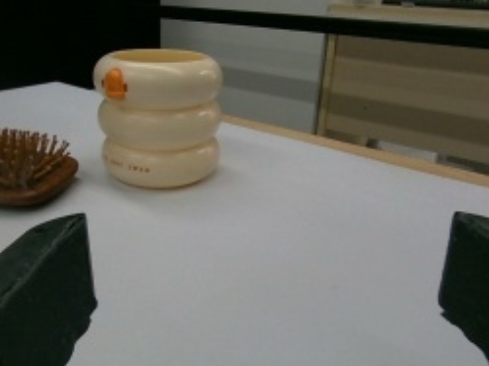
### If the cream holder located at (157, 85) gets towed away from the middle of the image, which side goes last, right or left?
Right

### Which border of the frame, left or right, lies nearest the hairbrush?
Left

